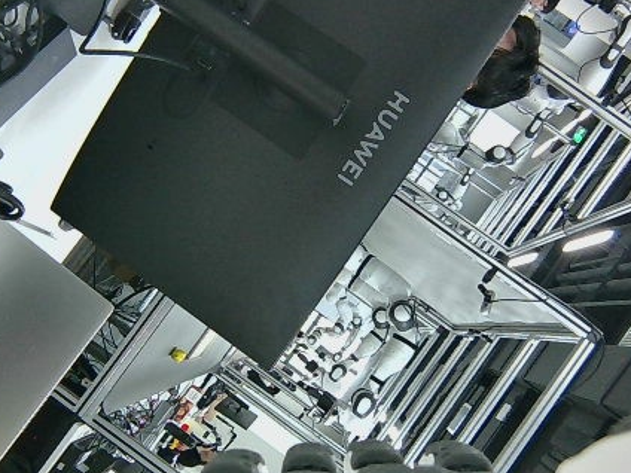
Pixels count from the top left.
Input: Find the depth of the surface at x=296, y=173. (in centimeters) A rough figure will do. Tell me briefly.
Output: Roughly 73 centimetres.
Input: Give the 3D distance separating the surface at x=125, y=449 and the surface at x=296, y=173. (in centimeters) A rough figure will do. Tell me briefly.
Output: Roughly 172 centimetres in a straight line.
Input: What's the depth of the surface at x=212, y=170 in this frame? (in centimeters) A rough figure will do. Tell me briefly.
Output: About 74 centimetres.
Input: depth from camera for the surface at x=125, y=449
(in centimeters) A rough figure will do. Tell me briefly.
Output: The depth is 216 centimetres.
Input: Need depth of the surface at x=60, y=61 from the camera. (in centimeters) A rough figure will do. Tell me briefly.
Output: It's 79 centimetres away.
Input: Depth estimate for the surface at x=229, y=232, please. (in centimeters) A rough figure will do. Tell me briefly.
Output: The camera is 74 centimetres from the surface at x=229, y=232.
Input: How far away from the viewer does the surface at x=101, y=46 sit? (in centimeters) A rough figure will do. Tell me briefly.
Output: I'd estimate 88 centimetres.
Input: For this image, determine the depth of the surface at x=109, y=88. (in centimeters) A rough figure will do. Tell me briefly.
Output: Close to 97 centimetres.
